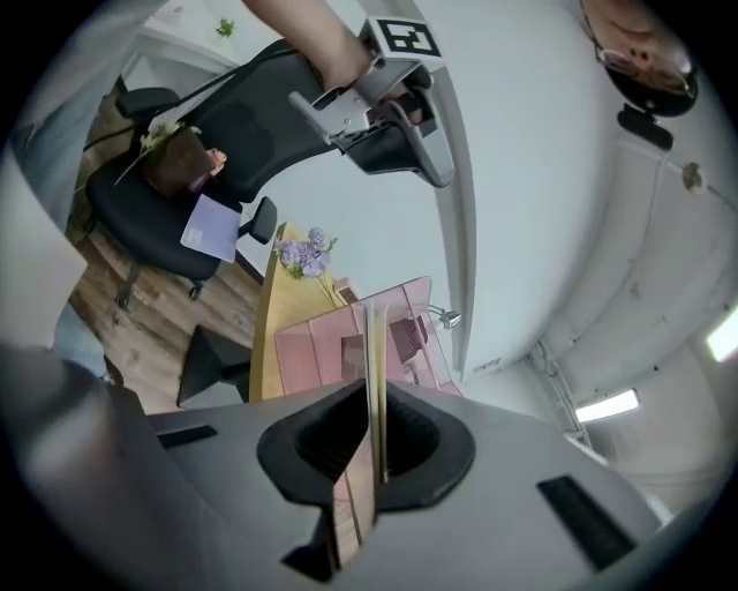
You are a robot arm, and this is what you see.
Compared with pixel column 384, row 209, is the organizer at pixel column 329, row 339 closer to the camera? Yes or no?
Answer:
yes
whether pixel column 285, row 218 is farther from the viewer than pixel column 230, row 395
Yes or no?
Answer:
yes
How far into the scene is pixel column 333, row 281, counting from the camera? Reply in plain English.
Answer:
Seen from the camera, pixel column 333, row 281 lies at a depth of 26.1 in.
Which is closest to the camera between pixel column 465, row 389 and pixel column 399, row 221? Reply in plain English.
Answer:
For pixel column 465, row 389 versus pixel column 399, row 221, closer to the camera is pixel column 399, row 221.
How far from the camera would you say pixel column 236, row 351 is? Reply in plain English.
Answer:
Pixel column 236, row 351 has a depth from the camera of 31.1 in.
what is distance between the organizer at pixel column 329, row 339 and pixel column 399, row 221
Reply in plain English.
Answer:
distance from the organizer at pixel column 329, row 339 to pixel column 399, row 221 is roughly 36.3 in
Please determine how far apart pixel column 333, row 281 and pixel column 465, row 389 are. Reply in plain English.
Answer:
The straight-line distance between pixel column 333, row 281 and pixel column 465, row 389 is 160.7 in.
distance pixel column 384, row 209 and pixel column 285, row 218
Reply in plain English.
Answer:
From pixel column 384, row 209 to pixel column 285, row 218 it is 22.6 in.
